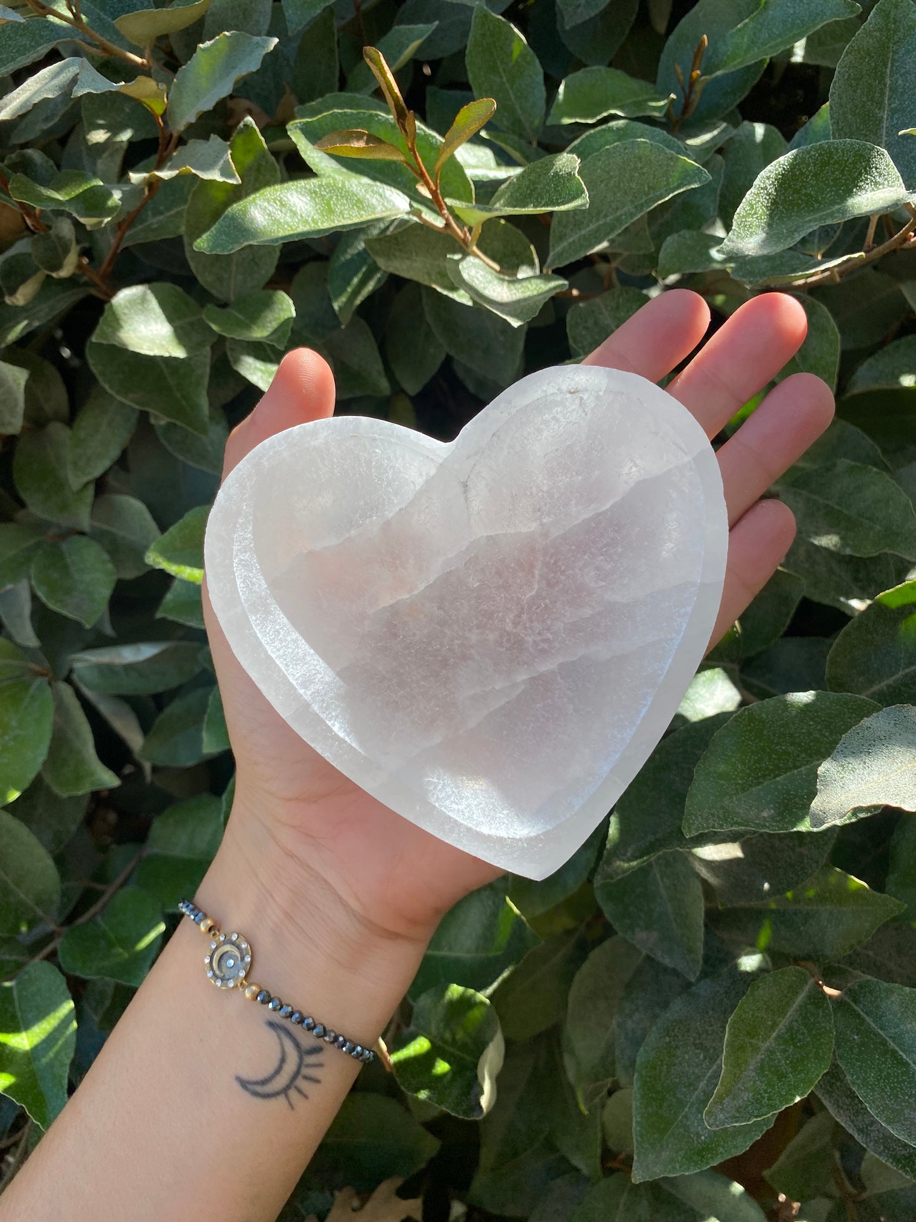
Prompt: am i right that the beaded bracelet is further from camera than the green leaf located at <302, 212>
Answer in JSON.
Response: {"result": true}

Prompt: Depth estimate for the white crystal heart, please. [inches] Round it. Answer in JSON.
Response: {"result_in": 12}

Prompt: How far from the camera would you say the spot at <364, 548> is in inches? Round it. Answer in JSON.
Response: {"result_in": 12}

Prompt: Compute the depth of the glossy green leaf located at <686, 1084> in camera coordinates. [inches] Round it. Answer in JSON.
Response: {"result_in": 12}

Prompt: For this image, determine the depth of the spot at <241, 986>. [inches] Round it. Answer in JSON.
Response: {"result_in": 13}

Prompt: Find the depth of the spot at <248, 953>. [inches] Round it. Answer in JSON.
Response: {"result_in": 13}

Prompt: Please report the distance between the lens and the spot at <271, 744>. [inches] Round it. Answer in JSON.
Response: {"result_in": 13}

